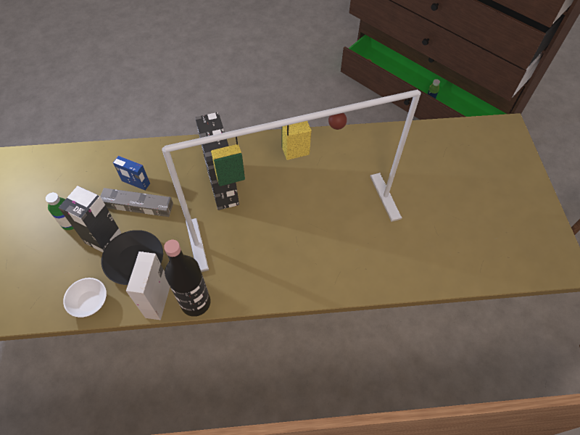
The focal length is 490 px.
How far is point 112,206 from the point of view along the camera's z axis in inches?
53.95

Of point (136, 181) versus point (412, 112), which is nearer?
point (412, 112)

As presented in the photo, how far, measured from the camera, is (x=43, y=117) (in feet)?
7.792

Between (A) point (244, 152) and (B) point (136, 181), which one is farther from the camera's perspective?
(A) point (244, 152)

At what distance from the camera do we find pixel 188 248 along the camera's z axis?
1319mm

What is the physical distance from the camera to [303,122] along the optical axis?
106.5 centimetres

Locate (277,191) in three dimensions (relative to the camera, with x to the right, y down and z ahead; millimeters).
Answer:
(-36, -76, 1416)

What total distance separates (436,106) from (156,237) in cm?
147.5

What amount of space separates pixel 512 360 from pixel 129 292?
1402mm

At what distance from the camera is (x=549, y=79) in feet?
8.301

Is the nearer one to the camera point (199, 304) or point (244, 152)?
point (199, 304)

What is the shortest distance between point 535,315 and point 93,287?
5.161 feet

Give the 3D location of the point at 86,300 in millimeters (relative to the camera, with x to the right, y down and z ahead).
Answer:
(-510, 208, 1237)

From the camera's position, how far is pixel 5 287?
4.127ft

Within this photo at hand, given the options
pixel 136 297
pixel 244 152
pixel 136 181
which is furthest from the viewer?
pixel 244 152

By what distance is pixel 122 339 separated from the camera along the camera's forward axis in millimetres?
1818

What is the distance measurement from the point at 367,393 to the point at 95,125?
1717 mm

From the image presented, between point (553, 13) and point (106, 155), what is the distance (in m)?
1.519

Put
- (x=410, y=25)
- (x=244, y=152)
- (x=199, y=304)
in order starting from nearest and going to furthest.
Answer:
(x=199, y=304), (x=244, y=152), (x=410, y=25)

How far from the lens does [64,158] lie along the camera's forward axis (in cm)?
147.2

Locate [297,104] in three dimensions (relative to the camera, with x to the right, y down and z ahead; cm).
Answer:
(3.7, -55.5, 242.9)

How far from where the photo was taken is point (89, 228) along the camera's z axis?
1.200 metres

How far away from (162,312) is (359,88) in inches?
66.50
